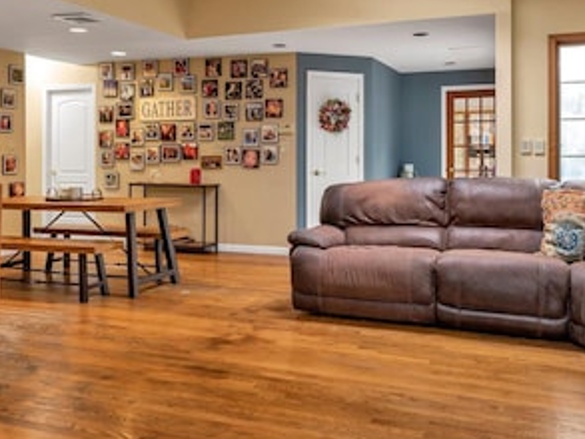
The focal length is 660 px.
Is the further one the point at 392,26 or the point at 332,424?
the point at 392,26

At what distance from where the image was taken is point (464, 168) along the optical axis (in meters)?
9.41

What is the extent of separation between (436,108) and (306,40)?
3337 millimetres

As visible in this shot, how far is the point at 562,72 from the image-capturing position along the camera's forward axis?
5555mm

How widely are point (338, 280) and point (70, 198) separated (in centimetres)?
245

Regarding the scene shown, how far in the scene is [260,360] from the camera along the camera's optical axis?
3.64 metres

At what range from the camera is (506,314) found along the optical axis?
4072mm

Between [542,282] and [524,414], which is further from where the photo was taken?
[542,282]

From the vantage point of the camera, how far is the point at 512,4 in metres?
5.52

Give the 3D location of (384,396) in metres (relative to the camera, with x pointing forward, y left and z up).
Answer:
(3.10, -0.42, -0.79)

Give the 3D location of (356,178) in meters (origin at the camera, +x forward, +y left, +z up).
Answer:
(7.85, -0.76, 0.51)

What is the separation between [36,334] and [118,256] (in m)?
3.07

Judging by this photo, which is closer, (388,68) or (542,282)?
(542,282)

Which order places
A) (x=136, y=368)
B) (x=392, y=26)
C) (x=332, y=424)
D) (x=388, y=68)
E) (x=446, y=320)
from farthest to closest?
1. (x=388, y=68)
2. (x=392, y=26)
3. (x=446, y=320)
4. (x=136, y=368)
5. (x=332, y=424)

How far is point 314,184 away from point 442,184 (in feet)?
9.31

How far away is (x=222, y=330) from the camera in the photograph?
13.9 ft

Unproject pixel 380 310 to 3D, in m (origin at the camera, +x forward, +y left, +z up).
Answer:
(4.38, -0.57, -0.58)

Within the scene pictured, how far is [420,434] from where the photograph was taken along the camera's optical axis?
269 cm

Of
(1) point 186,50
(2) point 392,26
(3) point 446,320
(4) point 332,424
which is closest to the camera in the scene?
(4) point 332,424

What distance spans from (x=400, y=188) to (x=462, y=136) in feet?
15.7

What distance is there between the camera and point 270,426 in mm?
2764

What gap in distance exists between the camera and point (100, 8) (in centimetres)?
511

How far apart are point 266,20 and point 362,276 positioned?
9.63 feet
